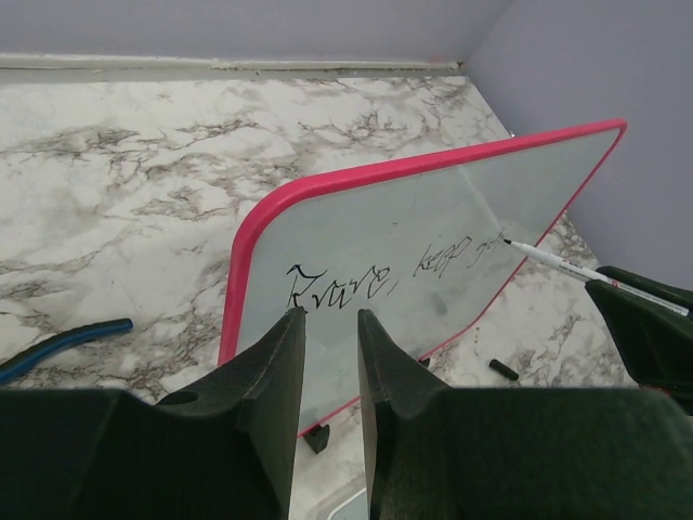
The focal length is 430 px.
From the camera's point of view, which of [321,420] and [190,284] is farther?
[190,284]

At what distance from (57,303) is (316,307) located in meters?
0.26

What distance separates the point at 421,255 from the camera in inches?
9.85

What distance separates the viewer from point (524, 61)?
0.81 meters

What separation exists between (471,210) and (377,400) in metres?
0.20

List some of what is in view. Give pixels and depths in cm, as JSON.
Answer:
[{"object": "marker", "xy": [562, 263], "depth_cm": 31.2}, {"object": "blue strip", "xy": [66, 341], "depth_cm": 32.5}]

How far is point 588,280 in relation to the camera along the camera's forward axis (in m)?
0.30

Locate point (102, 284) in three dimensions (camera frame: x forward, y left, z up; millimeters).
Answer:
(366, 215, -17)

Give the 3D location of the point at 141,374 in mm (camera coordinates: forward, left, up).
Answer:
(349, 173, -90)

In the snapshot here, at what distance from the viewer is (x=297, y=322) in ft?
0.44

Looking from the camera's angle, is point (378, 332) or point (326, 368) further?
point (326, 368)

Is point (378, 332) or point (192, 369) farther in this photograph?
point (192, 369)

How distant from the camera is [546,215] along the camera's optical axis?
37.1cm

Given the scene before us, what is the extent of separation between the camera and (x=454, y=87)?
814 mm

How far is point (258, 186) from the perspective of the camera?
491 millimetres

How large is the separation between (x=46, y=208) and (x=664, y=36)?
852mm

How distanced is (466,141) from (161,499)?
77.5cm

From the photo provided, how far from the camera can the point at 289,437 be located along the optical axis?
0.11 metres
